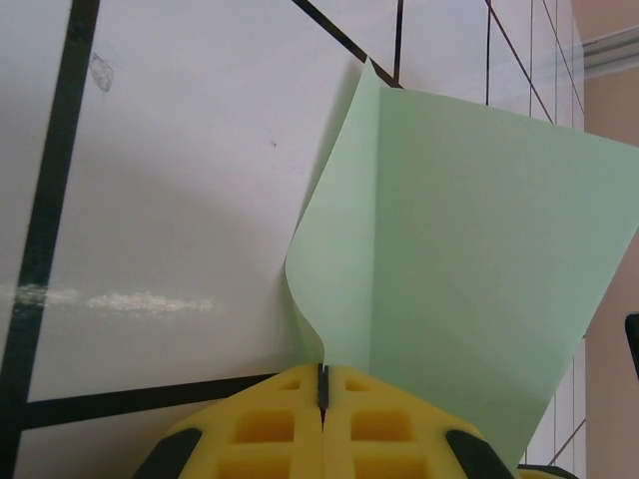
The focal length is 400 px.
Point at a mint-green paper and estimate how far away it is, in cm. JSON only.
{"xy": [464, 232], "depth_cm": 12.0}
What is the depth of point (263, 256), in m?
0.094
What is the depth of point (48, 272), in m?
0.061
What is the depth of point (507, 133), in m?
0.119
